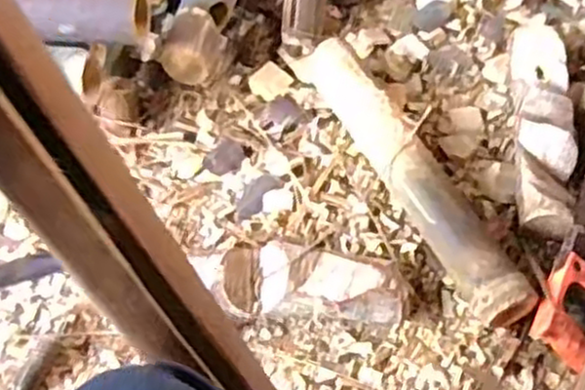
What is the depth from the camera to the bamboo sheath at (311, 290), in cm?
83.1
